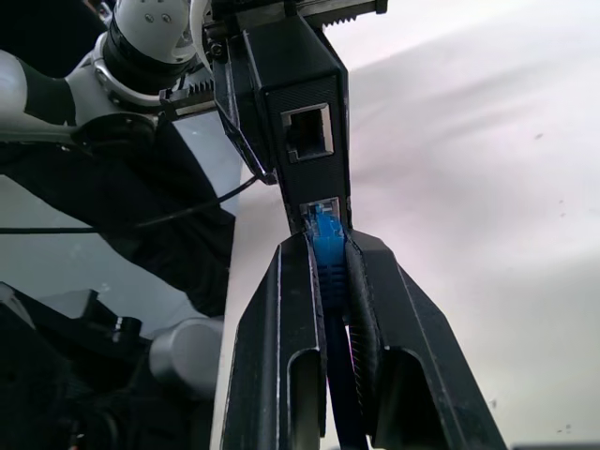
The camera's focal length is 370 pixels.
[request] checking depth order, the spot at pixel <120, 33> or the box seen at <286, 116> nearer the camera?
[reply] The box seen at <286, 116>
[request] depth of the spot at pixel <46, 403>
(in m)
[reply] 0.273 m
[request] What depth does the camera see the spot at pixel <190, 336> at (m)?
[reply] 0.432 m
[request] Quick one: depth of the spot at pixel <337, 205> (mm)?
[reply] 109 mm
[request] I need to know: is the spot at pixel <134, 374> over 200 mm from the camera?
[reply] Yes
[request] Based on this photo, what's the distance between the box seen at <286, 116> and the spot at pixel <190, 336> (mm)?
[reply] 394 mm
